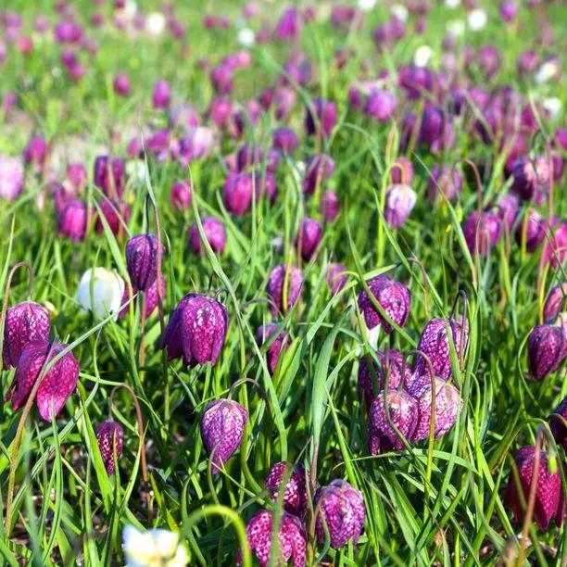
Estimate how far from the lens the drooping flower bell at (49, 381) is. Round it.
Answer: Approximately 71 cm
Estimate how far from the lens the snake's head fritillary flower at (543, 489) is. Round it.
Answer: Approximately 70 cm
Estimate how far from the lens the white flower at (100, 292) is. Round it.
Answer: Approximately 88 cm
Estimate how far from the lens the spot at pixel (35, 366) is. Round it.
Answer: Approximately 70 cm
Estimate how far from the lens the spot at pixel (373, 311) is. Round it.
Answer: Approximately 79 cm
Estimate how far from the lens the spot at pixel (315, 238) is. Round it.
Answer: Approximately 97 cm
